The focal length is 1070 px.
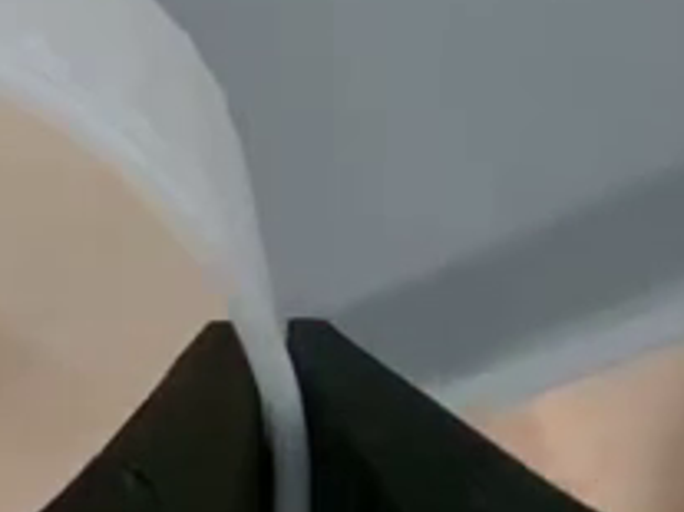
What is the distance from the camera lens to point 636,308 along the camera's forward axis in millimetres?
188

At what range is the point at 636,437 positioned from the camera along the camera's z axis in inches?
8.64

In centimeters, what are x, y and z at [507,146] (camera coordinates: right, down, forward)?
(2.9, -2.0, 20.4)

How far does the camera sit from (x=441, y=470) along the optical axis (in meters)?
0.075

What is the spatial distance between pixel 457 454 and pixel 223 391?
0.020 m

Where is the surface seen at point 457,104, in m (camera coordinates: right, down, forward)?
(0.020, -0.028, 0.202)

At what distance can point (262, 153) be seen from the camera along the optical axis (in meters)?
0.208

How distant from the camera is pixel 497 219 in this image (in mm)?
208

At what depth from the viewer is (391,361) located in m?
0.204

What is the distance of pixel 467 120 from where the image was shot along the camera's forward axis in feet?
0.665

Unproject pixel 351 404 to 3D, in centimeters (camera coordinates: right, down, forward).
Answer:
(0.0, 1.2, 8.7)

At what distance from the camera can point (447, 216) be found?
20.9 cm

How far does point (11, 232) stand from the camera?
15.6cm
